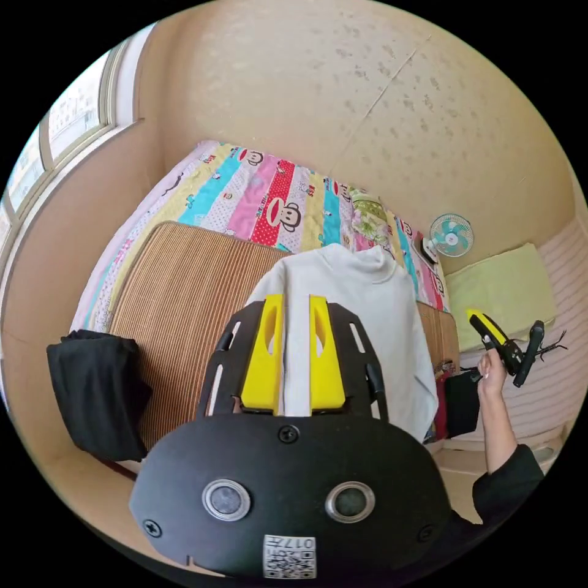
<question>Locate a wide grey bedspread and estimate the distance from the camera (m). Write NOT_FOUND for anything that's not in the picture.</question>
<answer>NOT_FOUND</answer>
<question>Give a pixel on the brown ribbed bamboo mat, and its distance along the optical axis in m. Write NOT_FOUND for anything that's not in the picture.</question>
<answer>(x=178, y=306), 0.484 m</answer>
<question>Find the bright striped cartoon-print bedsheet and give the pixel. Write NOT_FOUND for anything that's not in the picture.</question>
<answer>(x=269, y=196)</answer>
